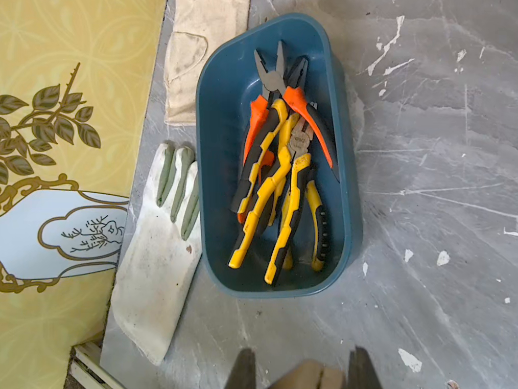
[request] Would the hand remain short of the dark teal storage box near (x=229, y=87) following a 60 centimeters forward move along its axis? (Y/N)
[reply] N
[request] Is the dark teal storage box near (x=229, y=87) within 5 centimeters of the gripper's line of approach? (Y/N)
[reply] N
